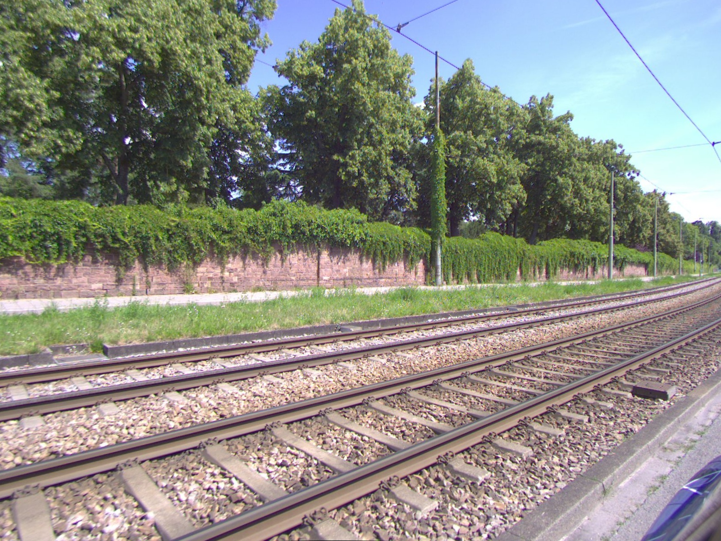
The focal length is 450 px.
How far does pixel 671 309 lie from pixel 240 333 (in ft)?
52.5

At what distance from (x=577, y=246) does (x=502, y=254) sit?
1145 centimetres

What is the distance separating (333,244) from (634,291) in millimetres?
18685

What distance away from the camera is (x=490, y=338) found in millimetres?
9124

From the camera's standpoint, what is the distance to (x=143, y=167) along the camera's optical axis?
18116 millimetres

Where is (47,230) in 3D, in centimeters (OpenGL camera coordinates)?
(-899, 110, -1237)

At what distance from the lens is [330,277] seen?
66.0 feet

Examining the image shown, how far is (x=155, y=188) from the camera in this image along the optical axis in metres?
16.8

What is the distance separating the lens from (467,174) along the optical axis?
30.8 meters

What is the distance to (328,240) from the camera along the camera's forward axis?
64.6ft

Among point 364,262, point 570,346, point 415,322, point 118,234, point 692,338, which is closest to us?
point 570,346

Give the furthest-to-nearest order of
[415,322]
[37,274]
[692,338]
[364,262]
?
[364,262] → [37,274] → [415,322] → [692,338]

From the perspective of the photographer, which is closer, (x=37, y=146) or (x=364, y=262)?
(x=37, y=146)

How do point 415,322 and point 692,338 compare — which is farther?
point 415,322

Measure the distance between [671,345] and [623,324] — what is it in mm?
3168

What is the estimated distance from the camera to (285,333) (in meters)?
8.90

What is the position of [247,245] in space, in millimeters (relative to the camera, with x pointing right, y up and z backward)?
(-4357, 946, -17027)

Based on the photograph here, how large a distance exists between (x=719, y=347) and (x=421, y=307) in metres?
6.26

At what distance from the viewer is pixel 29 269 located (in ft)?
40.6

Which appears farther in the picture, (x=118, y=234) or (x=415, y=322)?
(x=118, y=234)

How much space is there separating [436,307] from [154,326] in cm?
777

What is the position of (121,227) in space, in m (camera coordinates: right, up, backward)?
(-7.54, 1.29, -13.73)

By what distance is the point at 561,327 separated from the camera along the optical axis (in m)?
10.9
